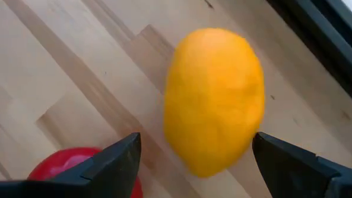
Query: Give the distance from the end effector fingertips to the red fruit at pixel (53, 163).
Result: 8.2 cm
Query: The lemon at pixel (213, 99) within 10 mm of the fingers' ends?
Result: no
